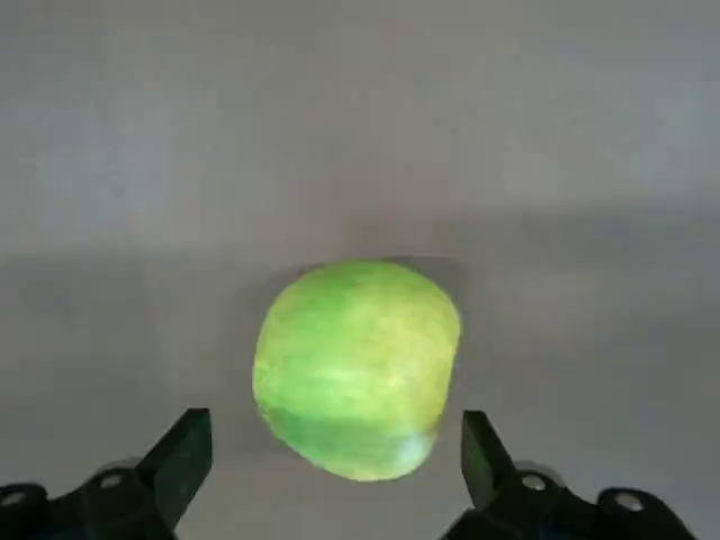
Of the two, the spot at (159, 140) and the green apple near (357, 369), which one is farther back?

The spot at (159, 140).

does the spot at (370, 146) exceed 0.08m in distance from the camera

Yes.

